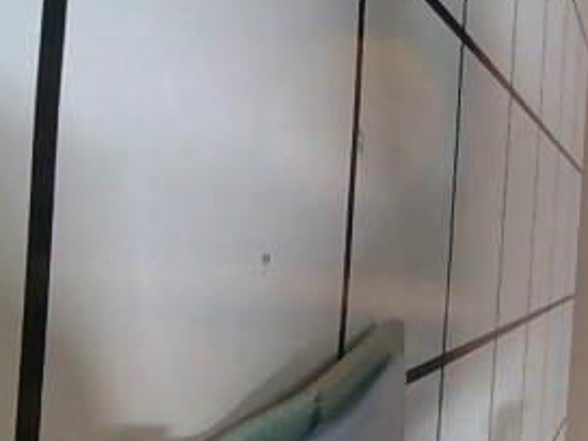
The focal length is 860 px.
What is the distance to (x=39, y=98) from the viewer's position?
8.4 centimetres

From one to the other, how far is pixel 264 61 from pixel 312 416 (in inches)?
2.46

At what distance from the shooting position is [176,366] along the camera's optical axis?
0.369ft

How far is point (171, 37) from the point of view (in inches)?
4.22

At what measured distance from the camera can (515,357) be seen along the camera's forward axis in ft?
1.39

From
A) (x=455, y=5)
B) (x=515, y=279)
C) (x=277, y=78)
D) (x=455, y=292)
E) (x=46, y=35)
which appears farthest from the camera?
(x=515, y=279)

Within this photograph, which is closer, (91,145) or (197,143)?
(91,145)

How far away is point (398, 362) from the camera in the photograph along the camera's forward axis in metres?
0.20

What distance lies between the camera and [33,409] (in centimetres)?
8.5

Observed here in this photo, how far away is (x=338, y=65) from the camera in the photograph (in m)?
0.17

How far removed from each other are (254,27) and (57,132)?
51mm

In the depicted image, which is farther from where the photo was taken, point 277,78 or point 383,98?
point 383,98

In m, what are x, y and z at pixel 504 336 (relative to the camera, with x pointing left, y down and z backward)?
(-0.090, 0.050, -0.382)

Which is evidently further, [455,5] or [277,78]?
[455,5]

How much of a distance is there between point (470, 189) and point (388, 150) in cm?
10.0

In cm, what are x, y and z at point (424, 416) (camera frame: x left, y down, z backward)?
(-3.7, 5.6, -25.0)

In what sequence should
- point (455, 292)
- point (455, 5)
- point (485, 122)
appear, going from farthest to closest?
point (485, 122), point (455, 292), point (455, 5)

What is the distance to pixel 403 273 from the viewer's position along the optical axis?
21.8cm

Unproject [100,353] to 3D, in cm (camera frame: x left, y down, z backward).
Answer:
(2.2, 1.5, -9.6)

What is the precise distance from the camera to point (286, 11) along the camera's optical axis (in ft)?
0.46

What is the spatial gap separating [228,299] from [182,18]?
0.136 ft
